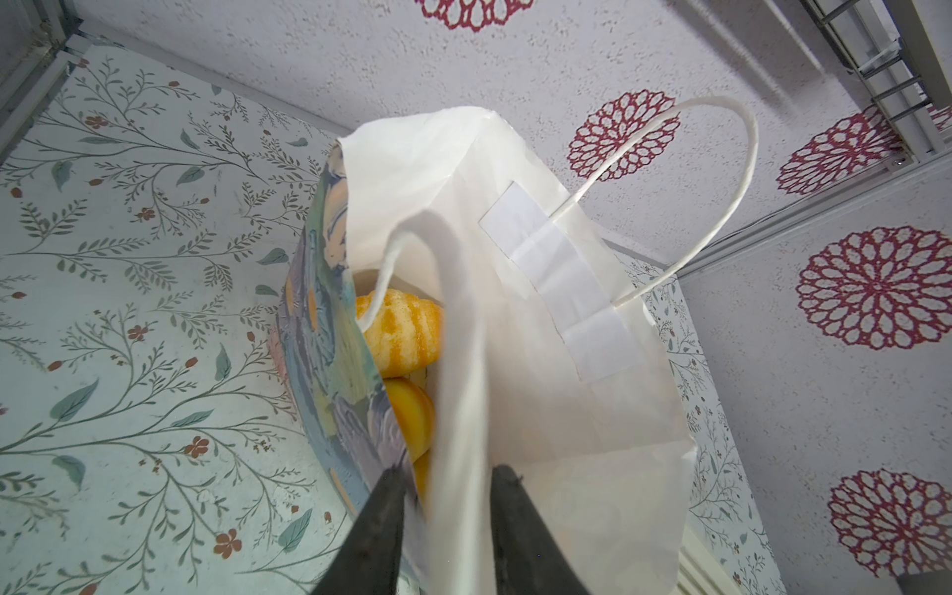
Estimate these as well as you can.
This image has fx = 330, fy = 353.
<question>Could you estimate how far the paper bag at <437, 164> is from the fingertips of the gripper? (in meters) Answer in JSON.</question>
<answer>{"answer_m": 0.165}</answer>
